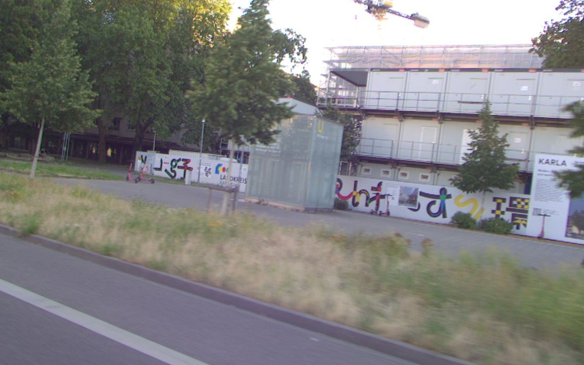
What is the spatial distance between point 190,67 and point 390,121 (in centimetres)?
3097

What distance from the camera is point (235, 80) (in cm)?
1199

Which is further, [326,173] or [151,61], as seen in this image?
[151,61]

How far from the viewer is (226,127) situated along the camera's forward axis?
12.4 metres

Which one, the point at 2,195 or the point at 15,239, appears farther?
the point at 2,195

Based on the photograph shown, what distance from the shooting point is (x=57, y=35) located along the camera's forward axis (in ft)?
57.8

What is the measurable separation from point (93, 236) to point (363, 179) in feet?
77.4

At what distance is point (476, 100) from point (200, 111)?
20.8 m

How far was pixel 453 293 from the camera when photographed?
6.35 meters

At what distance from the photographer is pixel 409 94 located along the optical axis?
101 ft

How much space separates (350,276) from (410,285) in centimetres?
123

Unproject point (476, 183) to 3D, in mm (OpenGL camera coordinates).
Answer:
(8898, -40, -24278)

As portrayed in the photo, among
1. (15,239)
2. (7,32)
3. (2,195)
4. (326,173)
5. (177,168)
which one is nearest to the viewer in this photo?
(15,239)

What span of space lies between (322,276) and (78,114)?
13.0m

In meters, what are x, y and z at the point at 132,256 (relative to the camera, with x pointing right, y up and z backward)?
(-2.42, -1.08, -7.50)

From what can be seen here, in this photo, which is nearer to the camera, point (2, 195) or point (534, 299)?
point (534, 299)

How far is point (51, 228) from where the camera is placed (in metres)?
8.76

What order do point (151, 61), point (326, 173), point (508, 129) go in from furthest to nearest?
point (151, 61), point (508, 129), point (326, 173)

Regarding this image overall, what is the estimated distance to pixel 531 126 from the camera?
27.0m

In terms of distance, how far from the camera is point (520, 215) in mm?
25764

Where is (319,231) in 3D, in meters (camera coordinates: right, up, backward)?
(0.67, -1.16, -12.32)

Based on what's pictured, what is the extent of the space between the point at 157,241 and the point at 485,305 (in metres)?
5.15

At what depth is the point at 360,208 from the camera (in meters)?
30.6
